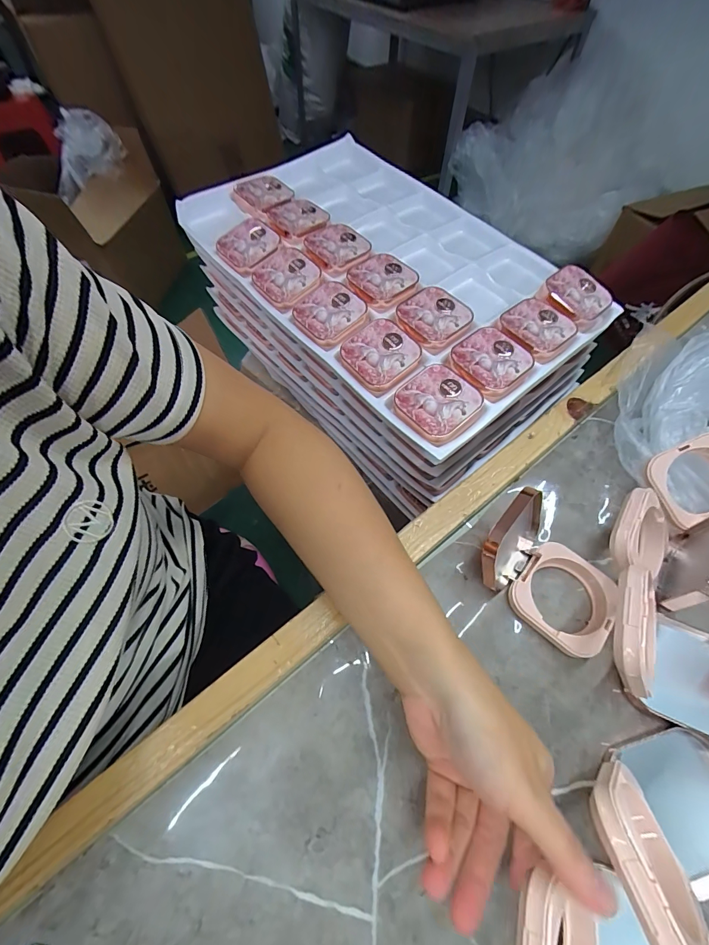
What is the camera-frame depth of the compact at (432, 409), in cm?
39.8
